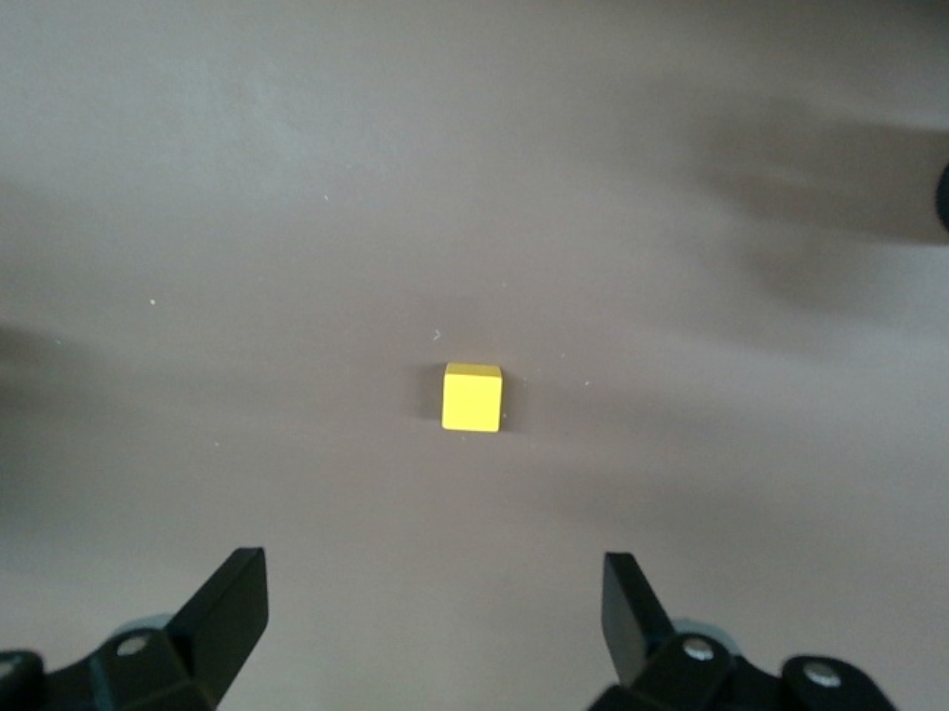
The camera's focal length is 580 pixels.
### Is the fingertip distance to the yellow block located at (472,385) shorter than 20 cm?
No.

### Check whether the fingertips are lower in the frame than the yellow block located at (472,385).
Yes.

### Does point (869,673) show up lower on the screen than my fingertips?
Yes.

